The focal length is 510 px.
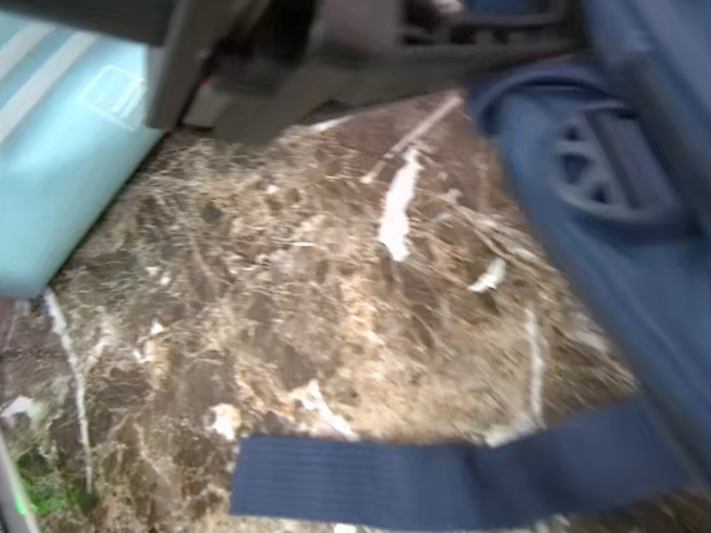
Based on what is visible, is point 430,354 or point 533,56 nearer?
point 533,56

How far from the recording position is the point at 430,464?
170 mm

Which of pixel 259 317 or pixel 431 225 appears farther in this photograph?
pixel 259 317

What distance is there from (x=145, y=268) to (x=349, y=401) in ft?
0.413

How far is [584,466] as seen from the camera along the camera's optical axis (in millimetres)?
147

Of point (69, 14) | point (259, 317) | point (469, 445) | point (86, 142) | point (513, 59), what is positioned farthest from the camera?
point (86, 142)

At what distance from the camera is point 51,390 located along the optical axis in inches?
10.24

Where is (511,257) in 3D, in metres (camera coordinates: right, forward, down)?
(0.060, 0.184, -0.003)

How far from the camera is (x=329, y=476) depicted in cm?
18.6

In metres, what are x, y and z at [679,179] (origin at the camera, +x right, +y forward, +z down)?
(0.071, 0.098, -0.018)

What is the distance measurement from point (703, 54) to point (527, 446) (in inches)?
4.60

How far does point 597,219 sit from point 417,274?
0.102 m

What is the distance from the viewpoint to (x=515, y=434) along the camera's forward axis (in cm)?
16.3

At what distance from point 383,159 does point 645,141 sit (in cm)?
13.6

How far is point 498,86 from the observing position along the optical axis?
0.380 ft

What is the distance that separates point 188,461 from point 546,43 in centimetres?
19.1

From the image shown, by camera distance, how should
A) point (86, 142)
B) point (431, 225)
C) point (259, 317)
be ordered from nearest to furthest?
point (431, 225) < point (259, 317) < point (86, 142)

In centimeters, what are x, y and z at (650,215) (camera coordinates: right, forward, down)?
(6.3, 9.8, -1.0)

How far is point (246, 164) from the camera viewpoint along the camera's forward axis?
26.1cm

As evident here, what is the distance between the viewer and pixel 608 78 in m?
0.107

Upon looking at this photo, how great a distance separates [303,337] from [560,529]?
11.4 centimetres

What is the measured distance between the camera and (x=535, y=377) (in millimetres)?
166
